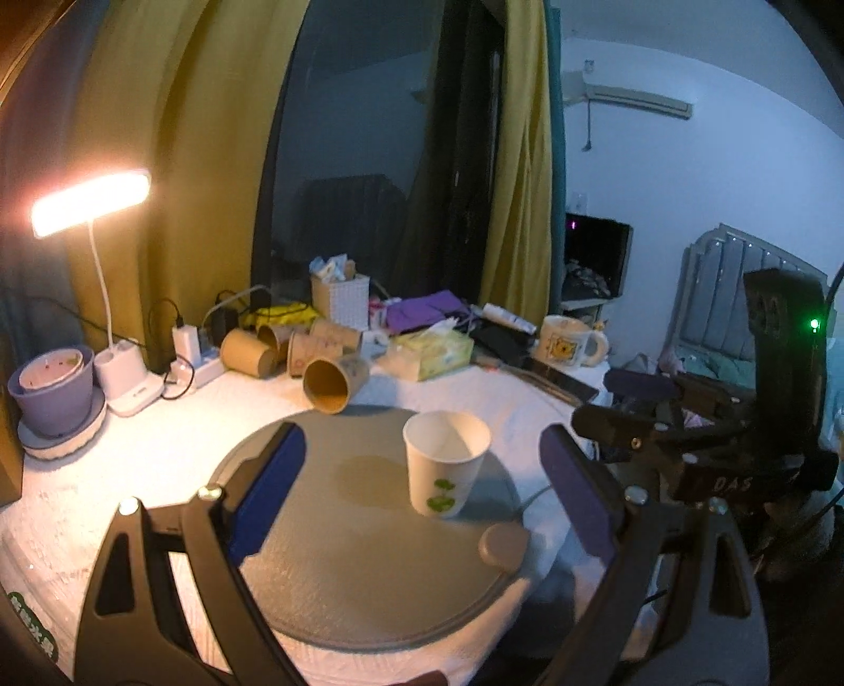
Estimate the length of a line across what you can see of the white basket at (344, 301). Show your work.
Physical span ≈ 11.8 cm
Opposite edges: (313, 302), (368, 302)
Span in the image = 368 − 313 = 55 px
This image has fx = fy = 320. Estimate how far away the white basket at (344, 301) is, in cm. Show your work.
Depth = focal length × physical span / span in the image = 320 × 11.8 / 55 = 68.7 cm
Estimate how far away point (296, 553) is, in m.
0.208
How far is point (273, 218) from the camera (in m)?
0.596
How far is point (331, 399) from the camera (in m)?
0.423
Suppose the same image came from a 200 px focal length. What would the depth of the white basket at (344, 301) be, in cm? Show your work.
Depth = focal length × physical span / span in the image = 200 × 11.8 / 55 = 42.9 cm
